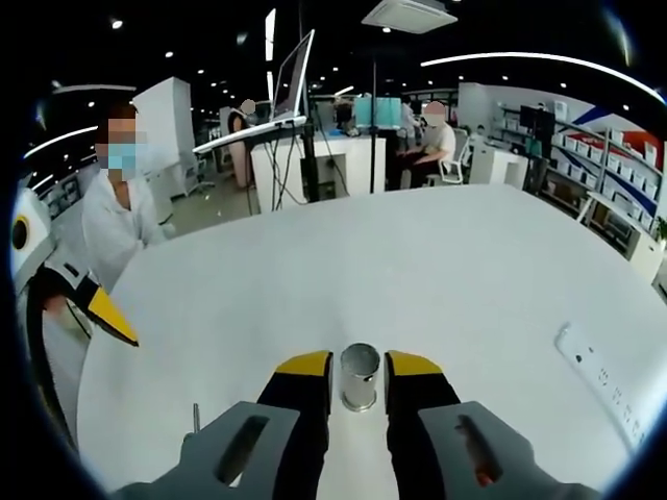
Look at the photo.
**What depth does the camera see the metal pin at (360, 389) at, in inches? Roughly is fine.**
Approx. 4 in.

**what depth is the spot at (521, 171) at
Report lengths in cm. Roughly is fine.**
Approx. 249 cm.

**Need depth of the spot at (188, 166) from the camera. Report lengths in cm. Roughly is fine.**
Approx. 300 cm.

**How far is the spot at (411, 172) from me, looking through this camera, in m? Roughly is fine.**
Approx. 2.14 m.

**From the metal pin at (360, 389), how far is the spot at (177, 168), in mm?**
Approx. 4136 mm.

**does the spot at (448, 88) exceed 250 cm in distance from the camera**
Yes.

